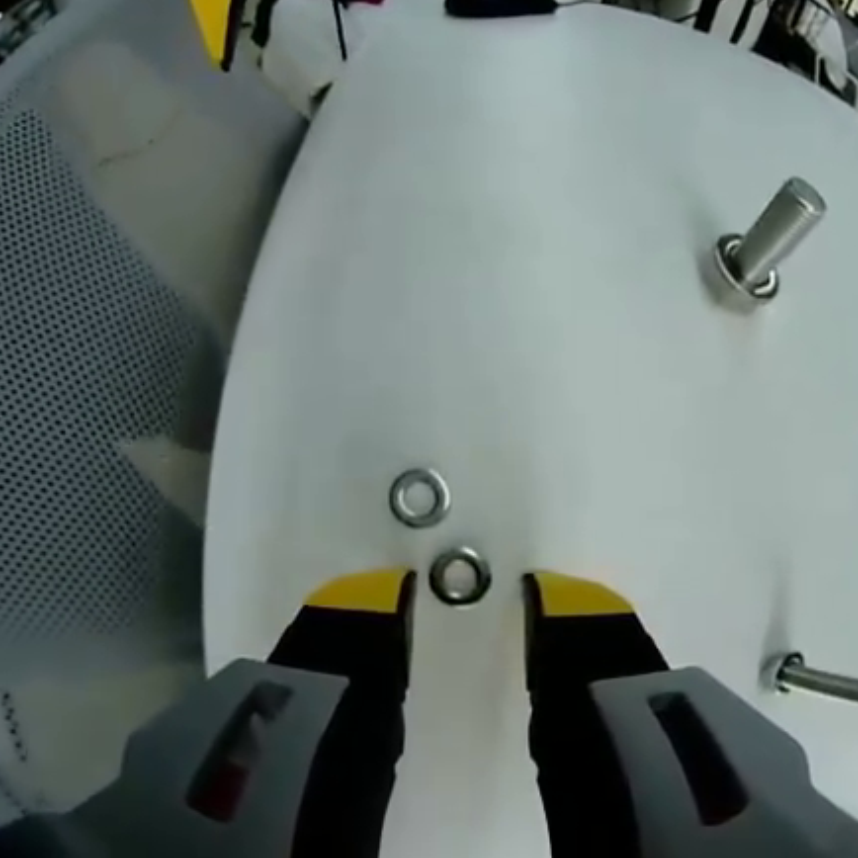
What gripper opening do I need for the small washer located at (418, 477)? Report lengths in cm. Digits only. 1.8
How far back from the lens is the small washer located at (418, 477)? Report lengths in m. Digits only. 0.129
